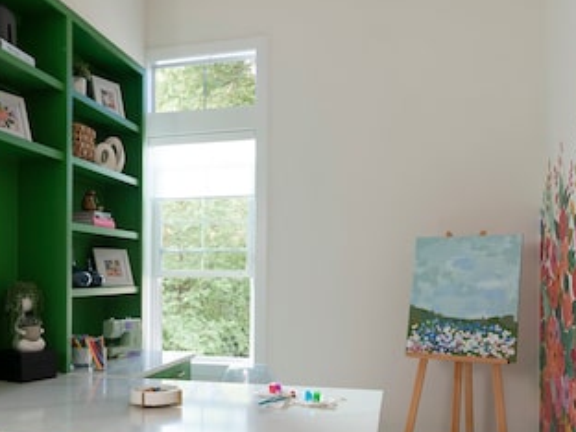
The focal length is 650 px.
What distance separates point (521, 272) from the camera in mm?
4086

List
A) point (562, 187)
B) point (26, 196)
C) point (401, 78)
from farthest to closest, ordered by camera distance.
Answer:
point (401, 78) → point (562, 187) → point (26, 196)

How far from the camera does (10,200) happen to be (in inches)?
119

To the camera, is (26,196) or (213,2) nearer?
(26,196)

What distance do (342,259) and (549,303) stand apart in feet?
4.10

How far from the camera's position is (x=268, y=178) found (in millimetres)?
4455

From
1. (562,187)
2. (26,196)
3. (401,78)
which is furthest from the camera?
(401,78)

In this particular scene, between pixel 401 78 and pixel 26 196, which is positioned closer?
pixel 26 196

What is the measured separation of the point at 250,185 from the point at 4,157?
1.89 metres

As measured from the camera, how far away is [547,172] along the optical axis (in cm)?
409

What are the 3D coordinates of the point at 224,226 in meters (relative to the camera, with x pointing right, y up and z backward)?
(-0.46, -0.09, -4.53)

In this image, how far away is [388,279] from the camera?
4276 millimetres

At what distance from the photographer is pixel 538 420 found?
157 inches

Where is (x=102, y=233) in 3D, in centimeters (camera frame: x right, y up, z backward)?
(-102, -10, -345)

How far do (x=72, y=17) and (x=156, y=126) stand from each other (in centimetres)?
142

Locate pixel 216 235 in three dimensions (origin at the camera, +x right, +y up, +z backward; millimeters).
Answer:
(-517, -152, -4526)

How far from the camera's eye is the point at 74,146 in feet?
11.0

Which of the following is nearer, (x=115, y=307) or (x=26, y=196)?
(x=26, y=196)

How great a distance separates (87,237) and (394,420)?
7.47 feet

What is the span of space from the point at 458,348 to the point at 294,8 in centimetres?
247

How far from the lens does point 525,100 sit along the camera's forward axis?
4.30 metres

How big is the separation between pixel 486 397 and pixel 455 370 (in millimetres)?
316

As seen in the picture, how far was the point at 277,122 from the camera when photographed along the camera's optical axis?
4.51 m
